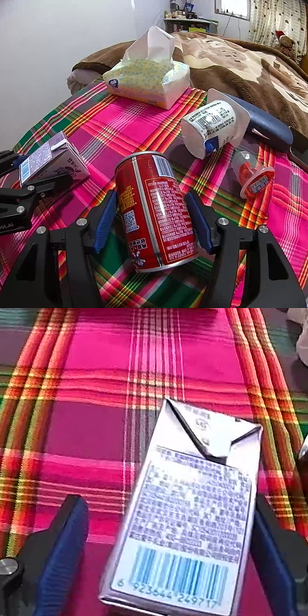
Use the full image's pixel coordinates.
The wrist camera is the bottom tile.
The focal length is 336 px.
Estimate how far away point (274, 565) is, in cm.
8.2
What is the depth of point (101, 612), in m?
0.11
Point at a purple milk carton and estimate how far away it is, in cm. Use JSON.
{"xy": [191, 522], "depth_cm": 9.0}
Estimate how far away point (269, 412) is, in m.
0.19
